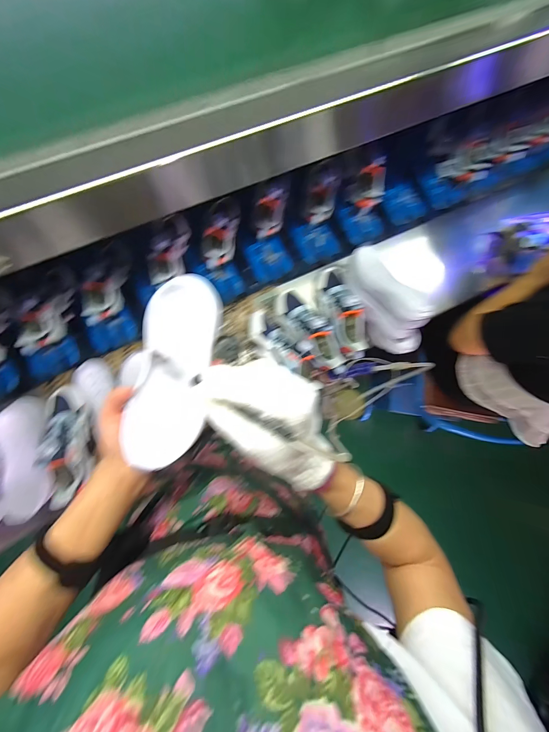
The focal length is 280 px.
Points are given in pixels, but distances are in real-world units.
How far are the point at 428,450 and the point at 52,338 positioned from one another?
7.175ft

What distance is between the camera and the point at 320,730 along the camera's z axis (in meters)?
0.150

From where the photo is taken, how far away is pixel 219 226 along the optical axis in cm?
62.1

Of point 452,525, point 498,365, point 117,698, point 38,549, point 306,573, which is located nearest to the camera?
point 117,698

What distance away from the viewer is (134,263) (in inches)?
25.52

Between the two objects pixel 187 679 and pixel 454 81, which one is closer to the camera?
pixel 187 679

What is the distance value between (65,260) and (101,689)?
0.710 m

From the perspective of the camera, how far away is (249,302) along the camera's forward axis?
0.662 meters

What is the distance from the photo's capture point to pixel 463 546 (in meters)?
1.824

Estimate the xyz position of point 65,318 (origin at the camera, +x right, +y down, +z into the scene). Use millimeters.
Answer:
(-469, -106, 622)

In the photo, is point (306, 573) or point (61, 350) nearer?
point (306, 573)

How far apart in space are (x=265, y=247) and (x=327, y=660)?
2.405ft

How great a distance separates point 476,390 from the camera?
2.424ft

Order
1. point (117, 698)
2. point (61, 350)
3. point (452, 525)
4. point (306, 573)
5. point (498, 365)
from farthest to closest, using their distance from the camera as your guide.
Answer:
point (452, 525), point (498, 365), point (61, 350), point (306, 573), point (117, 698)

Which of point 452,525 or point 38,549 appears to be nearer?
point 38,549

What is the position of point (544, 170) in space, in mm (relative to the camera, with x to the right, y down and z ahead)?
(889, -646, 912)

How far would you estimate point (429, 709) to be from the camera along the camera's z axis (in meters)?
0.173

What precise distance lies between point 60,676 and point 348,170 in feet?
3.181

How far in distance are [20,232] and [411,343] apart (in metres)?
0.806

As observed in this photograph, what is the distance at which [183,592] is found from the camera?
20.5 cm

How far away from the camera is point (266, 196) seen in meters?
0.645

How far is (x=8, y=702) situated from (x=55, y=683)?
0.123 feet

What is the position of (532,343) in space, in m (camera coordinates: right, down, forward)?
(0.710, -0.061, 0.761)
